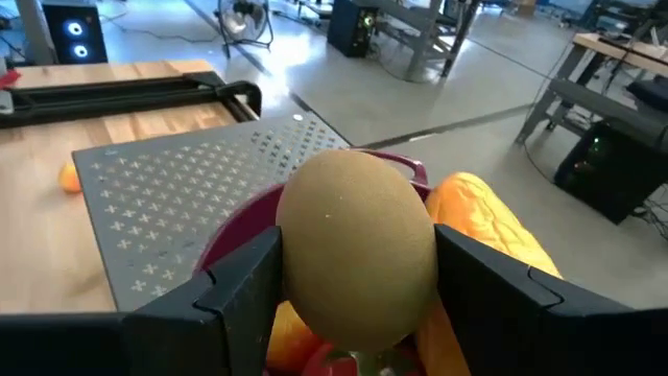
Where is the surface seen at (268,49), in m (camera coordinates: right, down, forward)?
(-0.580, -1.237, 3.098)

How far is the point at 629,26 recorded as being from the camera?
2.247 meters

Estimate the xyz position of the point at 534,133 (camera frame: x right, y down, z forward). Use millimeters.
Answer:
(1671, -431, 2793)

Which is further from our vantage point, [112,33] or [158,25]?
[158,25]

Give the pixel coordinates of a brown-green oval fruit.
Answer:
(355, 245)

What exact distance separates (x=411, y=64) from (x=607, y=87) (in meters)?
1.511

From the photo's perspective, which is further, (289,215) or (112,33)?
(112,33)

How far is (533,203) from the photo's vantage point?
2.066 metres

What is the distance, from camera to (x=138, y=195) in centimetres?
23.1

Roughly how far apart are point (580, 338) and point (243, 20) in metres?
3.340

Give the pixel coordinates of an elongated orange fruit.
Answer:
(490, 239)

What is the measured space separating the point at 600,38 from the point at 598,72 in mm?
612

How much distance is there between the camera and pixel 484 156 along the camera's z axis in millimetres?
2386

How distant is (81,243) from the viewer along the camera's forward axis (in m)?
0.344

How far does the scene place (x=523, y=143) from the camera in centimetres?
262.3

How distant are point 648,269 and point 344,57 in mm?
2760

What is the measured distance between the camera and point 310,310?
8.9cm

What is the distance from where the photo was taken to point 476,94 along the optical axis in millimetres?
3240

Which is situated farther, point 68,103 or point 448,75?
point 448,75
